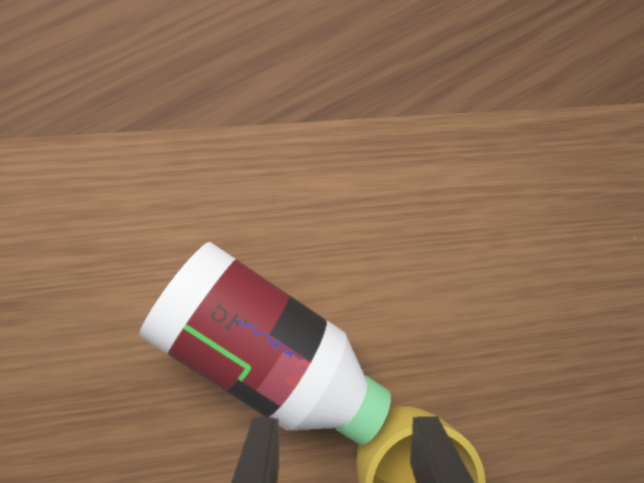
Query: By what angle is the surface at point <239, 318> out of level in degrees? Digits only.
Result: 18
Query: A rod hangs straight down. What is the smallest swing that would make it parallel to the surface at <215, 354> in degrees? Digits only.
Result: 69
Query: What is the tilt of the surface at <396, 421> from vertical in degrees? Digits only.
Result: 3
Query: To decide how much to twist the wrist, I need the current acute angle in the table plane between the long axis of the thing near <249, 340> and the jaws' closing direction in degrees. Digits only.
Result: 34
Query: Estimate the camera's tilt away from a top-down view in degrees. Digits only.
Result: 7
